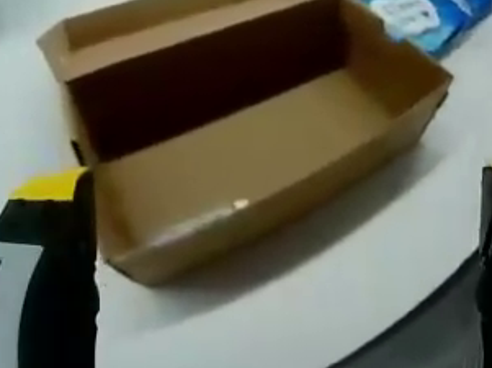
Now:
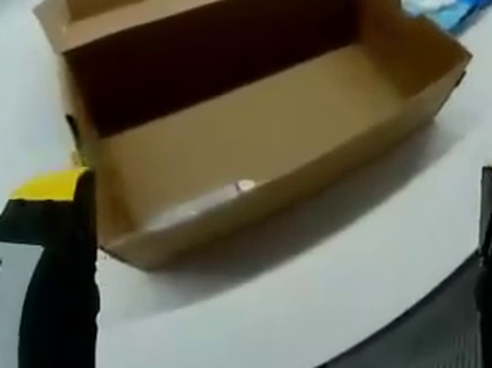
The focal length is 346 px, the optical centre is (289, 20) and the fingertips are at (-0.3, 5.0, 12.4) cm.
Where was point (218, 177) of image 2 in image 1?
[216, 197]
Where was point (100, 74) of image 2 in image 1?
[102, 102]
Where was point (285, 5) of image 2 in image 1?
[275, 34]
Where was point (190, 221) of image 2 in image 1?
[189, 237]
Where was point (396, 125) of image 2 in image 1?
[383, 144]
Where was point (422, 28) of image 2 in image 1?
[405, 52]
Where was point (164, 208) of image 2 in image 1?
[165, 226]
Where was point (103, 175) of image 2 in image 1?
[105, 195]
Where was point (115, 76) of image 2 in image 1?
[116, 103]
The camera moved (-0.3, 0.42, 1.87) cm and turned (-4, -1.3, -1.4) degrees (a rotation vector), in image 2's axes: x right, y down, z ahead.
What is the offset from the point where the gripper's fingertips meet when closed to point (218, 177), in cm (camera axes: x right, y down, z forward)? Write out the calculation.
Match in image 1: (216, 197)
Lens distortion: too large to triangulate
Depth by eye ~ 25.0 cm
Right of the camera ~ -5.6 cm
Down from the camera ~ 12.5 cm
Offset = (right, down, depth) - fingertips = (-5.6, 12.5, 25.0) - (-0.3, 5.0, 12.4) = (-5.3, 7.5, 12.6) cm
If I closed now, would that point be between the fingertips? no
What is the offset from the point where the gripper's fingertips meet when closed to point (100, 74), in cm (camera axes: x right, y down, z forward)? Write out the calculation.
Match in image 1: (102, 102)
Lens distortion: too large to triangulate
Depth by eye ~ 24.8 cm
Right of the camera ~ -15.3 cm
Down from the camera ~ 4.4 cm
Offset = (right, down, depth) - fingertips = (-15.3, 4.4, 24.8) - (-0.3, 5.0, 12.4) = (-15.0, -0.6, 12.4) cm
If I closed now, would that point be between the fingertips? no
